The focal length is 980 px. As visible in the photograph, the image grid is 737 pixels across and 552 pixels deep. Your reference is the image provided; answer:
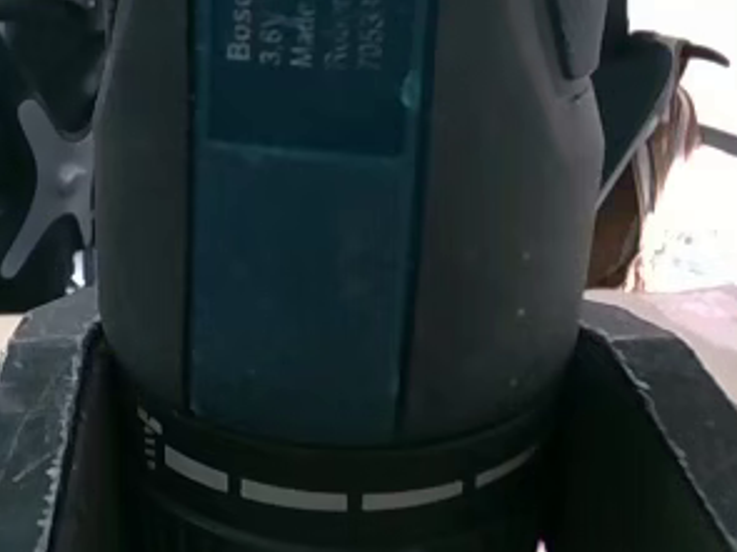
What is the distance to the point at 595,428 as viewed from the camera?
0.258ft

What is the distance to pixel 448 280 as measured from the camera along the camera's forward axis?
66 millimetres

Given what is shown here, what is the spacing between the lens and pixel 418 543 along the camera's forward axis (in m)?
0.07

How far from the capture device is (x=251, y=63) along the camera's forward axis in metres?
0.06

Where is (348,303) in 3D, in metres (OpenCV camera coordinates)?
(-0.001, 0.002, 0.066)

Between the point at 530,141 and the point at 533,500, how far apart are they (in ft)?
0.10

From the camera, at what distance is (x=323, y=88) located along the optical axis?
0.06 m

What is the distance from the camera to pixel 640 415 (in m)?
0.07

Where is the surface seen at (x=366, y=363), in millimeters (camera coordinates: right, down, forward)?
(0, 6, 67)

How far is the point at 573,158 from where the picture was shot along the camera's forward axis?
2.70 inches

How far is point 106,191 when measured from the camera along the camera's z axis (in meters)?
0.07

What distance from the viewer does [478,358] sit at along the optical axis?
0.07m

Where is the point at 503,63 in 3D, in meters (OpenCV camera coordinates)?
(0.008, -0.013, 0.062)

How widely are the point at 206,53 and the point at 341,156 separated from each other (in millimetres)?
11
